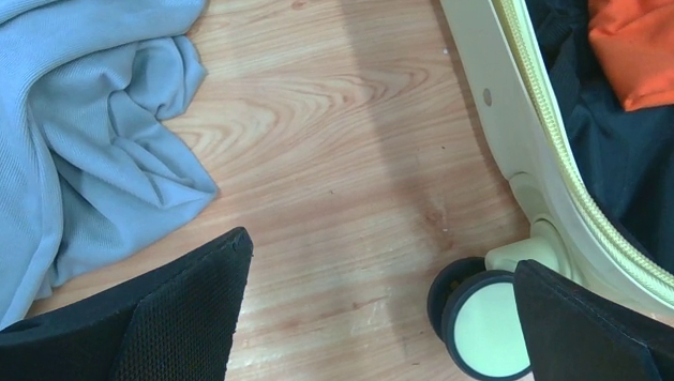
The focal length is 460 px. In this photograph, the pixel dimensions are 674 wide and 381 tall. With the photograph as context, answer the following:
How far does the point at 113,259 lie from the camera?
26.6cm

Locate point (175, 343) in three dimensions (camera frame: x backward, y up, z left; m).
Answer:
(-0.102, -0.033, 0.035)

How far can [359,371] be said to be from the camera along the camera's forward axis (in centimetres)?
25.7

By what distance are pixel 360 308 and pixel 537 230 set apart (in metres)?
0.11

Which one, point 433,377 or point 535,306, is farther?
point 433,377

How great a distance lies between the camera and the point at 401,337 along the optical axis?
261 mm

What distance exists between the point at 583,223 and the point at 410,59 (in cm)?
17.5

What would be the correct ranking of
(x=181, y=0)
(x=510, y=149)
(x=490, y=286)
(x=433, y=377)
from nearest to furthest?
(x=490, y=286) < (x=510, y=149) < (x=433, y=377) < (x=181, y=0)

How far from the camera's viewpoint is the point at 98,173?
24.3 cm

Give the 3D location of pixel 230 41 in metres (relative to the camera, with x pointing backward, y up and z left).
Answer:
(-0.308, 0.096, 0.067)

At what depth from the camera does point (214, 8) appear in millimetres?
314

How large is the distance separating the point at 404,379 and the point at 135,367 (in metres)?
0.20

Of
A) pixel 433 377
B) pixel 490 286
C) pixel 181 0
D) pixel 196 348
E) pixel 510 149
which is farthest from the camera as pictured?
pixel 181 0

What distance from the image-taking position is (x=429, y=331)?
0.26 meters

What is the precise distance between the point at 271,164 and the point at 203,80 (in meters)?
0.07

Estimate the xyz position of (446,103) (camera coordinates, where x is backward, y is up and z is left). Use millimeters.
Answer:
(-294, 56, -71)

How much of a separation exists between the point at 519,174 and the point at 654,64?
10.9 centimetres

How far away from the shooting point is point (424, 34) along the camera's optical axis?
0.31 meters

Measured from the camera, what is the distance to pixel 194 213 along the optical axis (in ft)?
0.90

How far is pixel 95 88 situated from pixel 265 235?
11.6cm

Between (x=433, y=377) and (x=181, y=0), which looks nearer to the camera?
(x=433, y=377)

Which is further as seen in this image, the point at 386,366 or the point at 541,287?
the point at 386,366

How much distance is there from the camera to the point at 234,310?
141mm
